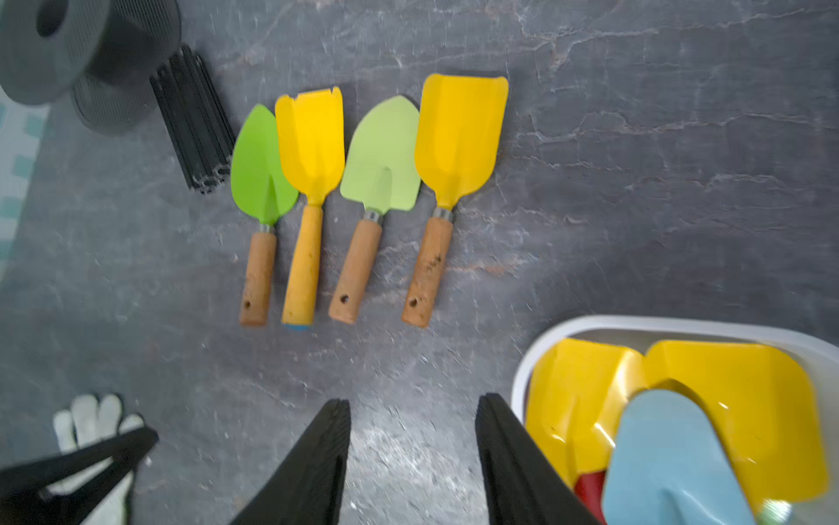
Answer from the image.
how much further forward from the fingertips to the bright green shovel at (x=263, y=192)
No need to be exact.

0.23 metres

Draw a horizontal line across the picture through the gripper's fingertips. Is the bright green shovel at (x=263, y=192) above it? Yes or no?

Yes

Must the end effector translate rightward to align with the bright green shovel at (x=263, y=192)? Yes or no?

No

